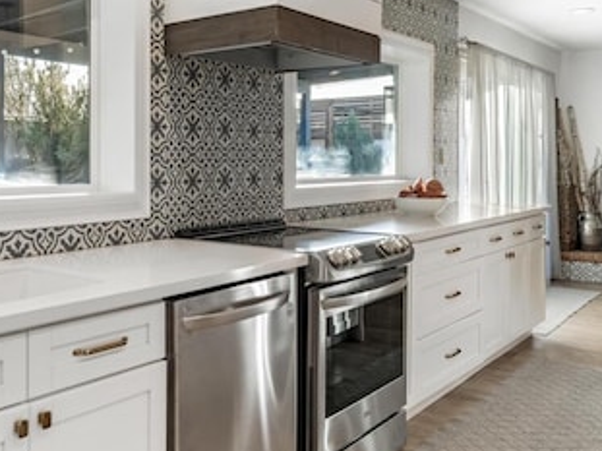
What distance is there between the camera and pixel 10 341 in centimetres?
143

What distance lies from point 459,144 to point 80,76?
11.6 ft

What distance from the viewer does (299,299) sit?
2.40 metres

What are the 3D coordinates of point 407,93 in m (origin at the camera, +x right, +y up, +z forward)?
(0.71, 0.91, 4.90)

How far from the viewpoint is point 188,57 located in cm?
271

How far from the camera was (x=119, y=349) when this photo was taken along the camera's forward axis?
67.4 inches

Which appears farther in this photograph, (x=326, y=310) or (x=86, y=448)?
(x=326, y=310)

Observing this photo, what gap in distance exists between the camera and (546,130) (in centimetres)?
757

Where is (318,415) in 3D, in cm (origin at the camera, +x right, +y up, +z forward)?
(5, -64, 245)

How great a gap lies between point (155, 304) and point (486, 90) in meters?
4.74

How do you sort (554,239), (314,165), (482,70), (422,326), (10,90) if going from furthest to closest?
(554,239) → (482,70) → (314,165) → (422,326) → (10,90)

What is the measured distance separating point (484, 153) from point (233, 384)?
14.2 feet

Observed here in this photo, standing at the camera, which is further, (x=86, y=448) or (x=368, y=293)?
(x=368, y=293)

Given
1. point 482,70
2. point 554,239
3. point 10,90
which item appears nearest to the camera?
point 10,90

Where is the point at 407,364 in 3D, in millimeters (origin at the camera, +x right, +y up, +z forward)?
(442, -598, 3205)

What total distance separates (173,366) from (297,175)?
2024 mm

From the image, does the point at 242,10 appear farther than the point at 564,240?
No

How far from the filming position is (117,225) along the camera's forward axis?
248cm

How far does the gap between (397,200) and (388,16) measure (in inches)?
44.3

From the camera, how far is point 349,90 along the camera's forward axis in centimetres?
439

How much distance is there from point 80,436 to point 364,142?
3269mm

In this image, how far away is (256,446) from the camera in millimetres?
2196

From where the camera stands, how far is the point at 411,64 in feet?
16.0
